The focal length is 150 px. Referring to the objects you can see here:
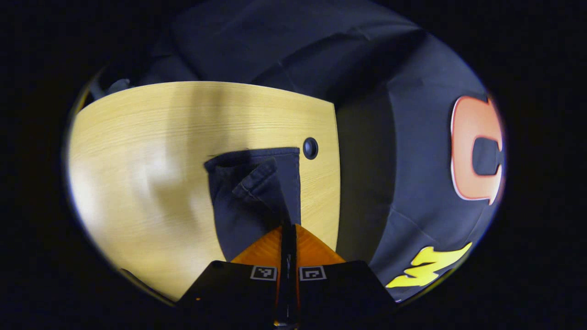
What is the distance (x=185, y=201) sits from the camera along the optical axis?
162 millimetres

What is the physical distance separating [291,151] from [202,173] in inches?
6.69

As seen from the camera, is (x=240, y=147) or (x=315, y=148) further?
(x=315, y=148)

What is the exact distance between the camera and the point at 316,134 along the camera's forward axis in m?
0.345

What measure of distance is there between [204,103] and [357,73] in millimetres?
412

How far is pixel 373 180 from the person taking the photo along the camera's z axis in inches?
13.59

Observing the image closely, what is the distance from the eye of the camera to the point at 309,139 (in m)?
0.326

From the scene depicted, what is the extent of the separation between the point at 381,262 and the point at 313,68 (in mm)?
787

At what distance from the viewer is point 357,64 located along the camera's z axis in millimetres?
295

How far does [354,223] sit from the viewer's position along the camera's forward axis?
415 mm

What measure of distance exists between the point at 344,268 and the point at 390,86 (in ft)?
1.335

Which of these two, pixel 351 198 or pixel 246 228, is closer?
pixel 246 228

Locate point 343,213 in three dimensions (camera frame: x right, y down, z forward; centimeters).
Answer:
(16.9, 17.5, 45.1)

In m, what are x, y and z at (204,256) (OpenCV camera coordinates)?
(-0.153, 0.173, 0.172)

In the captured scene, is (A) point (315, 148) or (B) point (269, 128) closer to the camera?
(B) point (269, 128)

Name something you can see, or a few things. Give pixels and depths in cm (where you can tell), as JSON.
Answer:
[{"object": "jeans", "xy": [250, 192], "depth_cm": 20.4}, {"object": "shared table", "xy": [151, 137]}]

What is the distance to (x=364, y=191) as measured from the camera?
372 millimetres

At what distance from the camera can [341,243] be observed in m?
0.477
